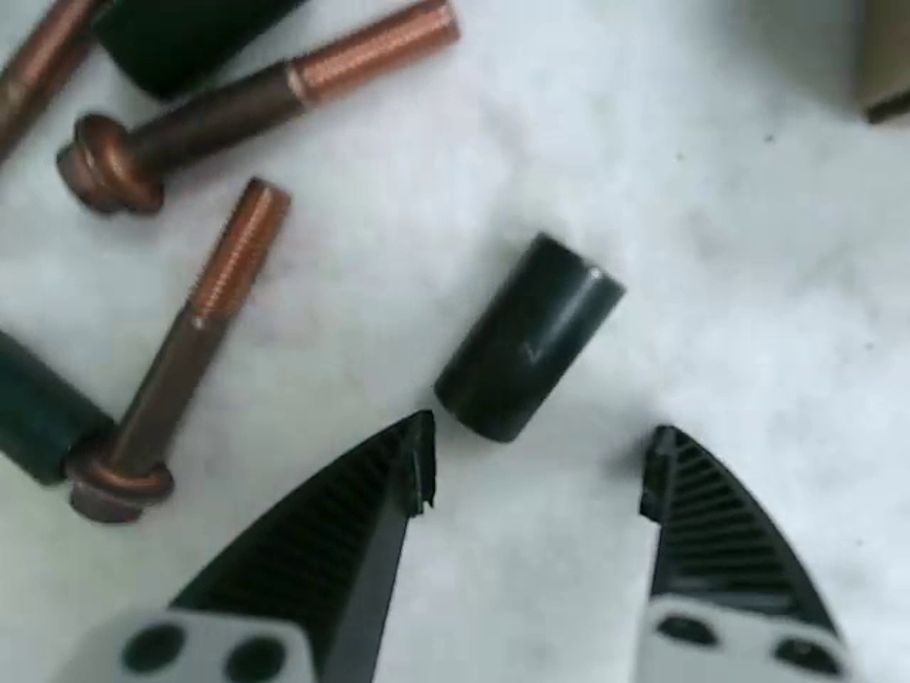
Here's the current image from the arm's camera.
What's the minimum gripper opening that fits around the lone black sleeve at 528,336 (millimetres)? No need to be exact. 19
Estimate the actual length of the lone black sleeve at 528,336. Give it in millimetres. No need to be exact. 38
